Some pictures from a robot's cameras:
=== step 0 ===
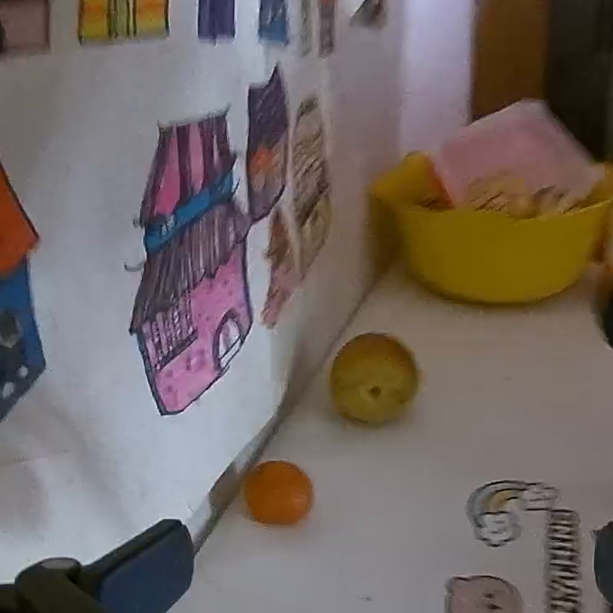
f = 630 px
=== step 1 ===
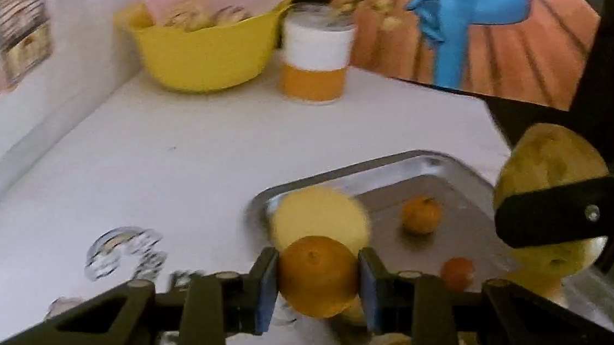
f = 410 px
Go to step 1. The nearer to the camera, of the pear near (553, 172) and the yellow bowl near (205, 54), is the pear.
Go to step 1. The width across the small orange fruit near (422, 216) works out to 3.0cm.
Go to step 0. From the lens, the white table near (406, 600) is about 25.9cm away.
